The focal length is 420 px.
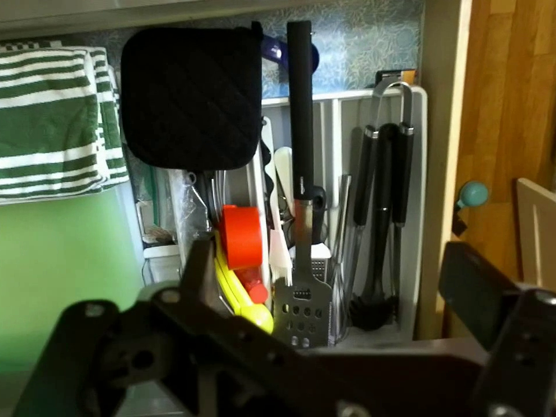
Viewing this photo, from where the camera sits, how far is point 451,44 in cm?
49.3

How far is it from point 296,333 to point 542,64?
3.232 feet

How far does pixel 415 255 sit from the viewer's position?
0.636m

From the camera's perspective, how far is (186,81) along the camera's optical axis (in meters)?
0.499

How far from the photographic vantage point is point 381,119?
560 millimetres

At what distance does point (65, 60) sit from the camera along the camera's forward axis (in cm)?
43.3

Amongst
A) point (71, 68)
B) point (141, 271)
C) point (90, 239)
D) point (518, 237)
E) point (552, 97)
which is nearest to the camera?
point (71, 68)

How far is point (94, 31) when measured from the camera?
520 mm

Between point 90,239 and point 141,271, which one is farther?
point 141,271

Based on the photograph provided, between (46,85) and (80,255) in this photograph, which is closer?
(46,85)

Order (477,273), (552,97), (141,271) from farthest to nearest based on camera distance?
(552,97)
(141,271)
(477,273)

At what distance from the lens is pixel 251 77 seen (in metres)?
0.507

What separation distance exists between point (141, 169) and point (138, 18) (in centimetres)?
20.0

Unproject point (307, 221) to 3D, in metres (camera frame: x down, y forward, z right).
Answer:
(0.019, 0.611, 0.041)

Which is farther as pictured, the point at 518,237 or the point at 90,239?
the point at 518,237

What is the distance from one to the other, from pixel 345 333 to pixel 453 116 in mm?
390

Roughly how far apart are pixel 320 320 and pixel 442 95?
1.213 ft

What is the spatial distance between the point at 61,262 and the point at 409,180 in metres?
0.498

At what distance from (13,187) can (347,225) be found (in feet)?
1.456

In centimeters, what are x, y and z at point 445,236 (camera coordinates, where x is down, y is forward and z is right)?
(3.7, 57.2, 21.7)

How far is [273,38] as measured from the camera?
1.743ft

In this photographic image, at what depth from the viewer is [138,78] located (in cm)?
50.4

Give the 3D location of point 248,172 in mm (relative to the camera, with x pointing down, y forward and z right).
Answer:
(-51, 591, -41)
